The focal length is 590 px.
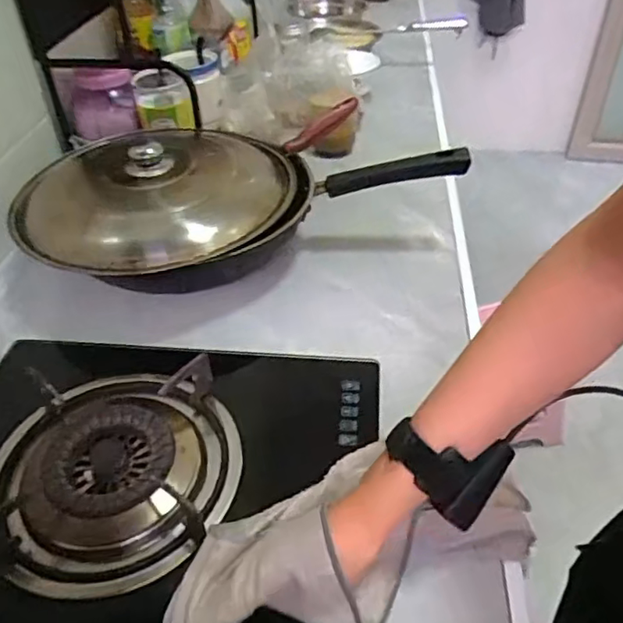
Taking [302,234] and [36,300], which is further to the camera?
[302,234]

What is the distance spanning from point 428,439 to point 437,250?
1.356 ft

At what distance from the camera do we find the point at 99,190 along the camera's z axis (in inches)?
26.21

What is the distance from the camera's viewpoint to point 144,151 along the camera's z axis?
700 mm

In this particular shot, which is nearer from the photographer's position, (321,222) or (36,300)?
(36,300)

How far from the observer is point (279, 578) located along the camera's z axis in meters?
0.388

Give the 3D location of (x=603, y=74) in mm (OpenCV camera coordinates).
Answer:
(1144, -929, 2348)

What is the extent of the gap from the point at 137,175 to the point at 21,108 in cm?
44.5

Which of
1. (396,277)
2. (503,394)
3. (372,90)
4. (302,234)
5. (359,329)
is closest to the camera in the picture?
(503,394)

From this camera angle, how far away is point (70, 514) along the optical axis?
18.17 inches

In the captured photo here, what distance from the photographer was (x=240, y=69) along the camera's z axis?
0.992m

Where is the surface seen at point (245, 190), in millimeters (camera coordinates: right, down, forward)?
(-83, -152, 734)

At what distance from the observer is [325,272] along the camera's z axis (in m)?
0.726

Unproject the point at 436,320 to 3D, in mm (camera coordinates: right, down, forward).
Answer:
(140, 10, 669)

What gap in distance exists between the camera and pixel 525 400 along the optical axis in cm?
37.1

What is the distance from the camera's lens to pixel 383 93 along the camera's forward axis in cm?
115.3

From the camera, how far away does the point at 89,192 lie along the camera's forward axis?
662 millimetres

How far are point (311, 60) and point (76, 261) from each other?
0.557m

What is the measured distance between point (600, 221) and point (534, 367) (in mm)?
93

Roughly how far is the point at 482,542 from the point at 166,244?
43.0 centimetres

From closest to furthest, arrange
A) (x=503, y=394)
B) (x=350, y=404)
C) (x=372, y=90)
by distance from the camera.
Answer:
1. (x=503, y=394)
2. (x=350, y=404)
3. (x=372, y=90)

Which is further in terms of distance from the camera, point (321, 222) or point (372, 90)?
point (372, 90)

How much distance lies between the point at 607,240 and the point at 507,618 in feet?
0.886
